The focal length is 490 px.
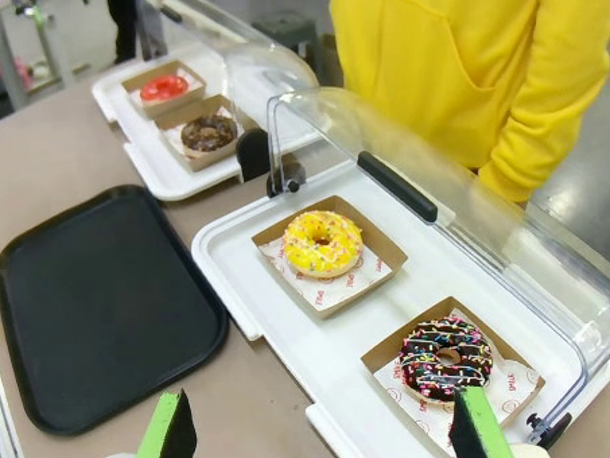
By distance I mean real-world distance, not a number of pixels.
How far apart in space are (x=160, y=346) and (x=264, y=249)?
7.11 inches

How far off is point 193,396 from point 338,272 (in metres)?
0.217

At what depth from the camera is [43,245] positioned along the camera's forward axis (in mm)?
685

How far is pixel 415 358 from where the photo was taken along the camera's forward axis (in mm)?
467

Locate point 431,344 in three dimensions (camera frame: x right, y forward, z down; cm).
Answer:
(12.7, 47.4, 11.6)

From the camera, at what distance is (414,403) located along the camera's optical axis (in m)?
0.448

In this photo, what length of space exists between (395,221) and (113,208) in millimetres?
420

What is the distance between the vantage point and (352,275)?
57.1 centimetres

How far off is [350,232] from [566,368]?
0.294m

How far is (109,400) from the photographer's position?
0.503 meters

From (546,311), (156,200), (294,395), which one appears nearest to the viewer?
(546,311)

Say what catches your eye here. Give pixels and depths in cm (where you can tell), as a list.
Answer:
- large black tray (104,306): 59.6 cm
- red-glazed ring donut (164,88)

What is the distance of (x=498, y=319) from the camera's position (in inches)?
19.98

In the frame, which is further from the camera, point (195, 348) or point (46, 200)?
point (46, 200)

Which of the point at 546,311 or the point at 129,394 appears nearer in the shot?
the point at 546,311

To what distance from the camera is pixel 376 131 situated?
0.503 meters

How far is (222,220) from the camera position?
651mm

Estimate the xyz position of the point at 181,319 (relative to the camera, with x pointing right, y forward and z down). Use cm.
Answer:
(-15.2, 58.1, 10.9)
